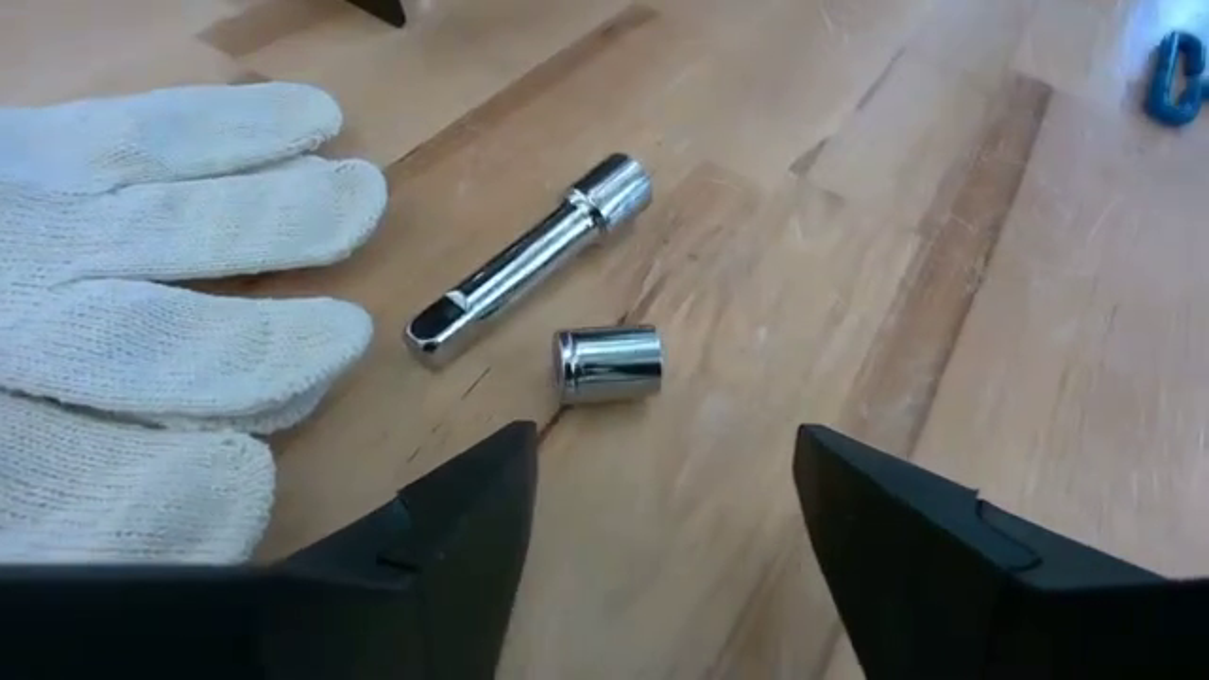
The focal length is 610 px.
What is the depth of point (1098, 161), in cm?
20.9
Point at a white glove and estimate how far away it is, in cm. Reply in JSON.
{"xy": [153, 322], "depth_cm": 11.7}
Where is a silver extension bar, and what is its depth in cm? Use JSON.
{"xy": [522, 267], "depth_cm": 13.9}
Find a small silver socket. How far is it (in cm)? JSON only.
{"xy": [609, 365], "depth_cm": 12.6}
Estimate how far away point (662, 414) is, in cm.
13.2
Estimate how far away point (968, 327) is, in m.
0.16
